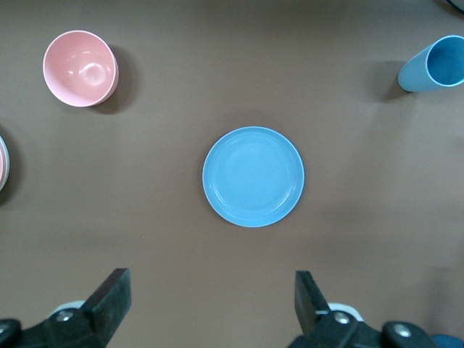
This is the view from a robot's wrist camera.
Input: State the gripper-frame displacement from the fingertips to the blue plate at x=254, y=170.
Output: Right by 2.2 inches, up by 0.9 inches and forward by 16.0 inches.
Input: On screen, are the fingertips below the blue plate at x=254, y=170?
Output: Yes.
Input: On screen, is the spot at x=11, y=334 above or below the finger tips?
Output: Below.
